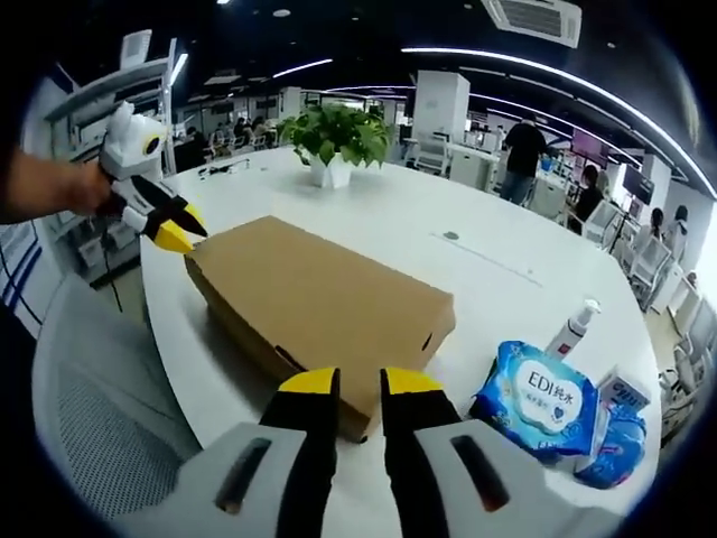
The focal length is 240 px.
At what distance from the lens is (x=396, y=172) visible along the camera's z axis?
1.053 meters

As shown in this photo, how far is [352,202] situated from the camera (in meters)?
0.671

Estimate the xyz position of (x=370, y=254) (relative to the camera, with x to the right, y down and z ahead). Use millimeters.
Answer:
(21, -19, 445)

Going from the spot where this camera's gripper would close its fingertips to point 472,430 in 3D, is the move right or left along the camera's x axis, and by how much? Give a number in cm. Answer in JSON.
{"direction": "right", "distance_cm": 2.3}

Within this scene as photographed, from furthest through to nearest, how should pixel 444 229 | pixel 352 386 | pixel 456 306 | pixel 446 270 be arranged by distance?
pixel 444 229, pixel 446 270, pixel 456 306, pixel 352 386

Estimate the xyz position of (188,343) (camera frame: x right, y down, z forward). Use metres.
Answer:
(-0.230, 0.106, 0.245)

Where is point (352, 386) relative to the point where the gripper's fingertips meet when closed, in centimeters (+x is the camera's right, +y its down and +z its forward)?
(-1.6, 2.0, 0.6)

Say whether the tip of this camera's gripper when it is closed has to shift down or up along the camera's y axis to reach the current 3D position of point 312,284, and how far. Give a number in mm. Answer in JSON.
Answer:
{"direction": "up", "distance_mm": 37}

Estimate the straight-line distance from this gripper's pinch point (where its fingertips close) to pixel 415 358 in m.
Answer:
0.042

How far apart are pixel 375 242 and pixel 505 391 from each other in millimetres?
370

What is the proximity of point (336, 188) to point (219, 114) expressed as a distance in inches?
266.14

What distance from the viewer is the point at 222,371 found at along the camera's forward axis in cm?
22.4

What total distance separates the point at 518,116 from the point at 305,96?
5968 mm

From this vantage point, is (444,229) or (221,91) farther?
(221,91)

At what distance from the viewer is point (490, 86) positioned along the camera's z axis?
12.694ft

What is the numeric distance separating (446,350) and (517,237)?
498 mm

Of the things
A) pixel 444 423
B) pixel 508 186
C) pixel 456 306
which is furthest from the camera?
pixel 508 186

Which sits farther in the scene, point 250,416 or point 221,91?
point 221,91

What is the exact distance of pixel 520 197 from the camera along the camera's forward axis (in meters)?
2.220

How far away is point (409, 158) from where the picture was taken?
3.478 m

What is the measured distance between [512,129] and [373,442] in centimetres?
291.8

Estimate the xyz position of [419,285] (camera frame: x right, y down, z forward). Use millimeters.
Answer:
(61, 21, 232)

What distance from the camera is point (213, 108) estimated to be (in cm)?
453.1

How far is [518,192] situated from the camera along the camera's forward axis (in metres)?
2.179

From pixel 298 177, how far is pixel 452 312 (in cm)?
85.5

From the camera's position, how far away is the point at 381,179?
905mm

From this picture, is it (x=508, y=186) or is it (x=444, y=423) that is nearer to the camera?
(x=444, y=423)
